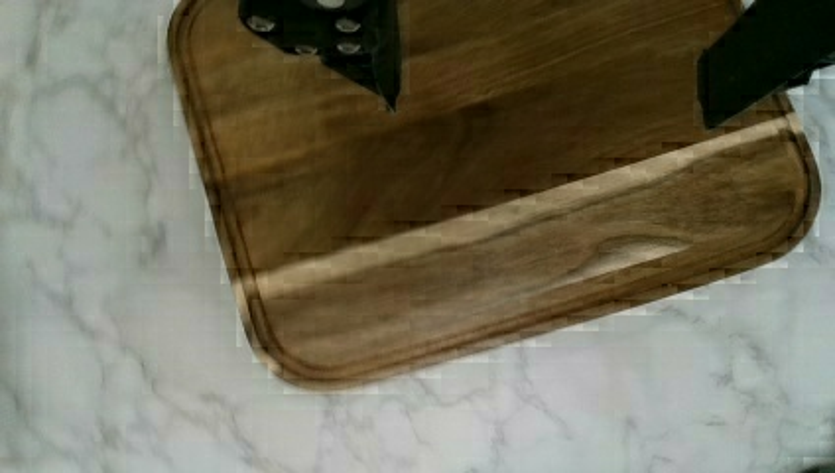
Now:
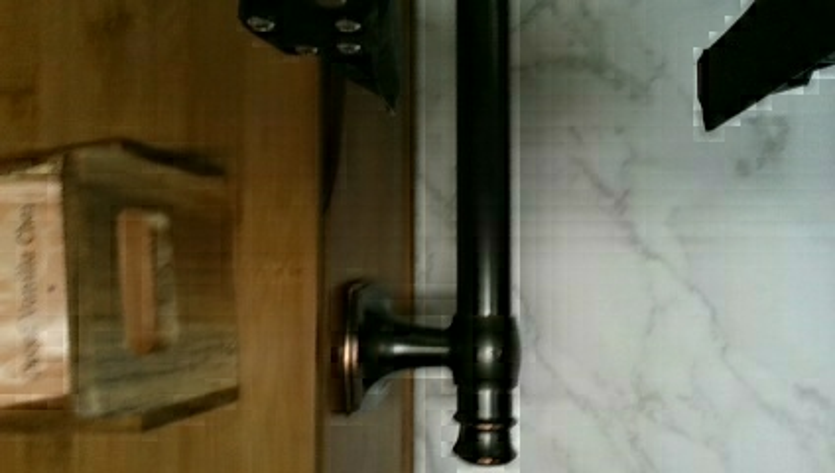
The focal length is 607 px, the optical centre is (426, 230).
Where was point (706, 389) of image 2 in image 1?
[151, 421]
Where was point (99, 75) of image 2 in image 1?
out of view
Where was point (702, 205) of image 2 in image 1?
[123, 296]
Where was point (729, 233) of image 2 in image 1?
[144, 310]
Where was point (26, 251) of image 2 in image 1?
out of view
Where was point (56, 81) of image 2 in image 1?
out of view
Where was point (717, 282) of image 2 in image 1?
[143, 345]
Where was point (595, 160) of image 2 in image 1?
[47, 283]
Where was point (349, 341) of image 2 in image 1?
out of view
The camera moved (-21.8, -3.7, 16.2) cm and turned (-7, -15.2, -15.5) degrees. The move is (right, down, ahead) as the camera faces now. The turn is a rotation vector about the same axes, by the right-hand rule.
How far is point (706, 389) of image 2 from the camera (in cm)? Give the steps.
Match in image 1: (151, 421)
Lens distortion: small
Without the rotation = (151, 421) rotated by (7, 15.2, 15.5) degrees = (304, 279)
Shift in x = 304 - 706 = -402 px
Pixels from centre = 304 - 426 = -122 px
Depth = (focal length · move right - pixels from centre · move ahead) / shift = (607 · (-21.8) - (-122) · 16.2) / (-402) = (-13232.6 - (-1976.4)) / (-402) = -11256.2 / (-402) = 28.0 cm
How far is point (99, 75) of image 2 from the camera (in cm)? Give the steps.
Match in image 1: out of view, so can't triangulate
Estimated depth ≈ 22.3 cm
